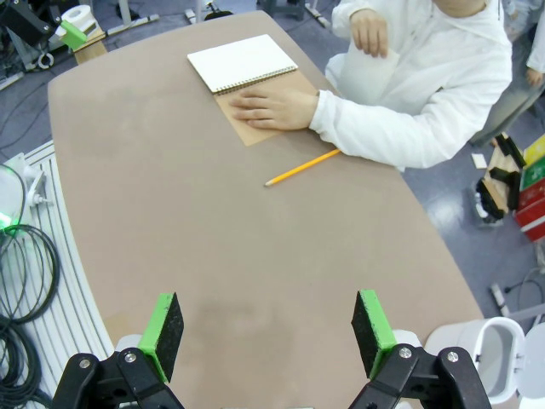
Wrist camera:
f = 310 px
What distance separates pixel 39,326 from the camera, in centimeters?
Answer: 49.5 cm
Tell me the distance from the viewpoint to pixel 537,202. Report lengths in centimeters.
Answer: 152.4 cm
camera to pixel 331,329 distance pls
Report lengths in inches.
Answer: 17.8 in
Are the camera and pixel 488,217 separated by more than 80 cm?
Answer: yep
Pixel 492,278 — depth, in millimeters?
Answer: 1548 mm
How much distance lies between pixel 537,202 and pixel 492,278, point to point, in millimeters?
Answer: 630 mm
